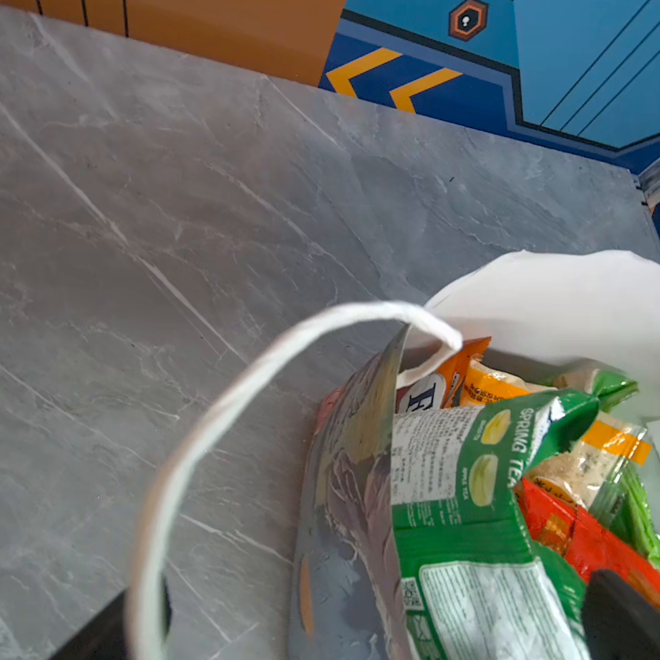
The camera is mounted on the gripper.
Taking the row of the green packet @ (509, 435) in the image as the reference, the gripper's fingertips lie below it.
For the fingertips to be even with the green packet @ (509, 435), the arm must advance 6.2 centimetres.
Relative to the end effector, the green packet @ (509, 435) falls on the right.
